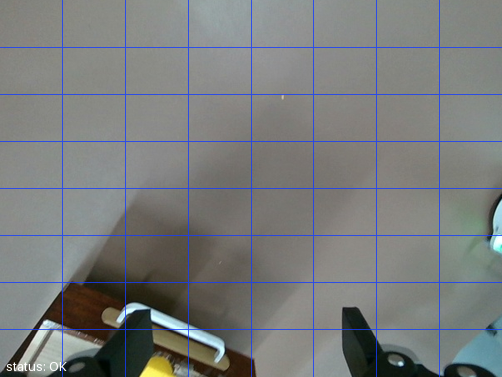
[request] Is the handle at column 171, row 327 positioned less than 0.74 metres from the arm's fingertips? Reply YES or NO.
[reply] YES.
